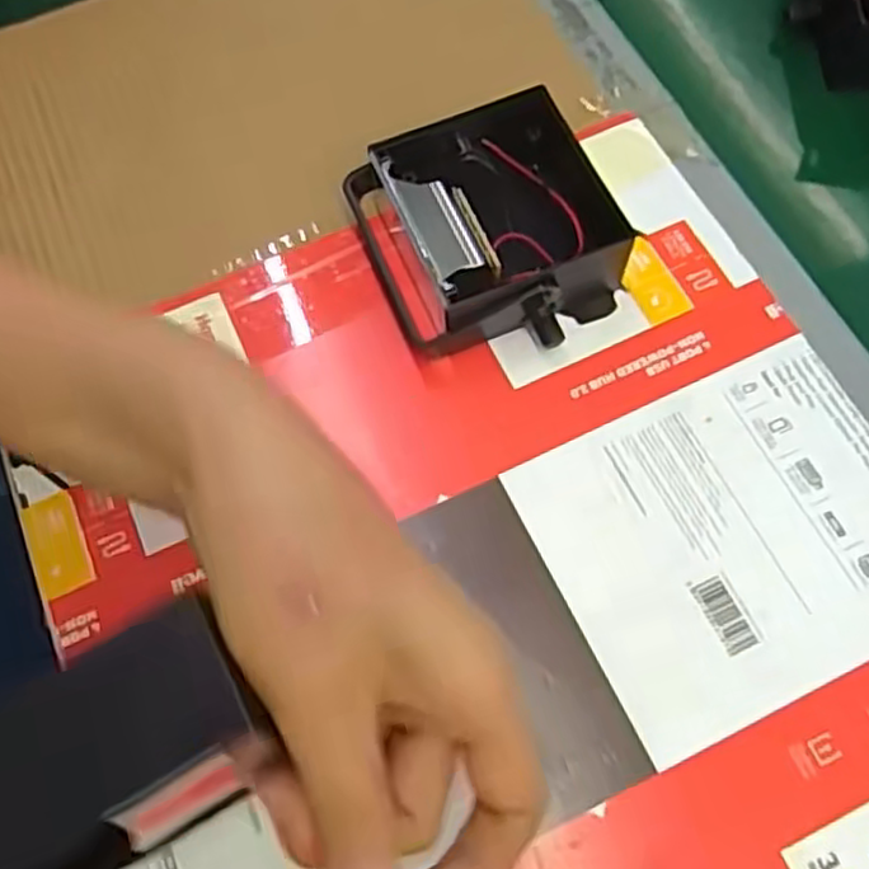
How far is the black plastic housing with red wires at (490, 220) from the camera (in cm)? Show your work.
Edge pixels: (377, 279), (609, 192)
Actual size ≈ 10.4 cm
Size in pixels = sqrt((609 - 377)^2 + (279 - 192)^2) = 248 px
Focal length ≈ 850 px
Depth = focal length * actual size / size in pixels = 850 * 10.4 / 248 = 35.6 cm
